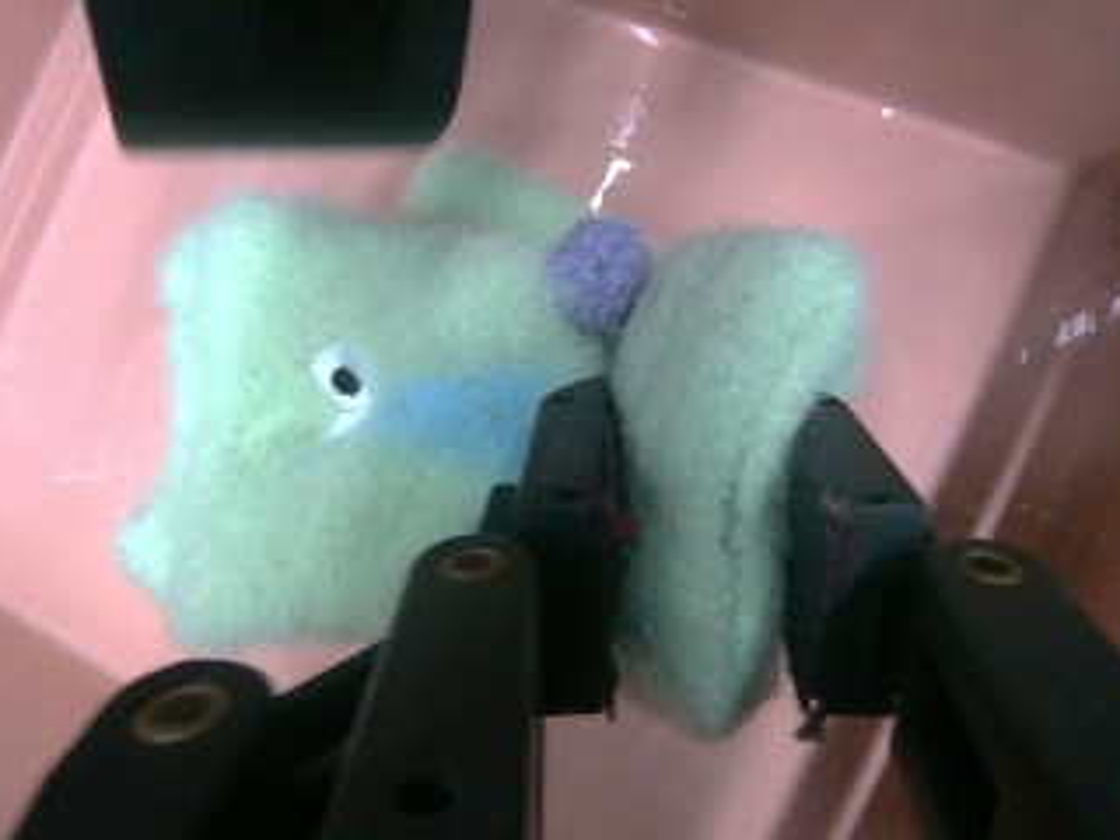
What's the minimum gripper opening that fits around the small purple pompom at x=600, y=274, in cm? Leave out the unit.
1.2
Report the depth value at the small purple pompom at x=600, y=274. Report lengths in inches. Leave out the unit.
3.6
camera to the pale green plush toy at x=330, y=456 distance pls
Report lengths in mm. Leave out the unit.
96
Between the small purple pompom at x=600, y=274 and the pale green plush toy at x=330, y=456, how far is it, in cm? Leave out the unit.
4.1
